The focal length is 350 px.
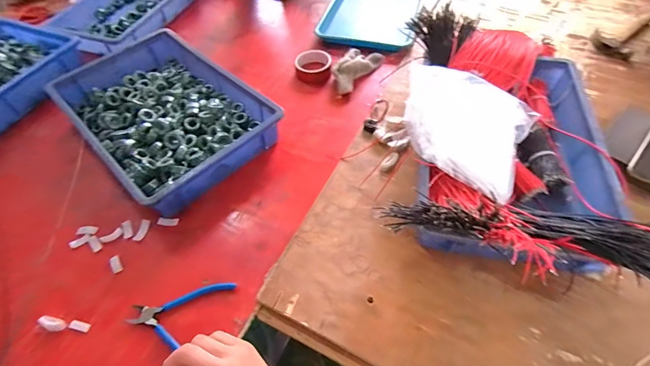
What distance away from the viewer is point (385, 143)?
0.640m

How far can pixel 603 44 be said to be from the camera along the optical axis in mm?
812

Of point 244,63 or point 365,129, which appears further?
point 244,63

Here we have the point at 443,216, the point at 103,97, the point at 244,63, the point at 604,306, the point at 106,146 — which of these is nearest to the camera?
the point at 443,216

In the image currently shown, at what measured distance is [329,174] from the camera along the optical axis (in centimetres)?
62.8

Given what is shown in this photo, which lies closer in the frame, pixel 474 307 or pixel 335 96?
pixel 474 307

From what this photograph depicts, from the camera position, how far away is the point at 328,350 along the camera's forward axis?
477 mm

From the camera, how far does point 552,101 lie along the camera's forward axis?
2.322 ft

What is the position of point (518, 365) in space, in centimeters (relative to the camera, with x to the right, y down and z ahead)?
(24.8, 23.4, 44.4)

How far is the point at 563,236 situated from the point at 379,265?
0.801 feet

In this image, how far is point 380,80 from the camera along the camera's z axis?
0.781 m

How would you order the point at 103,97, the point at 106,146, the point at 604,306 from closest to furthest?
the point at 604,306 → the point at 106,146 → the point at 103,97

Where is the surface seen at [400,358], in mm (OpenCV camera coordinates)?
(99, 229, 453)

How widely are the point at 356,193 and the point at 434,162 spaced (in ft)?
0.462

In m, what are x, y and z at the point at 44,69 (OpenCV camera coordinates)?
(-0.618, -0.249, 0.762)

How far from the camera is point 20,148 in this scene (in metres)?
0.711

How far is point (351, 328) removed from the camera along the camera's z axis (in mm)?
476

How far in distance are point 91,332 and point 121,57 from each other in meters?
0.572

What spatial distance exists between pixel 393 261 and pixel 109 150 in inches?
20.97

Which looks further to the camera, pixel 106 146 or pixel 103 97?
pixel 103 97

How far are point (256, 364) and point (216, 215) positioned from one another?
297 millimetres

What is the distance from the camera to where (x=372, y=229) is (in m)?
0.558

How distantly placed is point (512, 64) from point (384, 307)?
0.498 metres
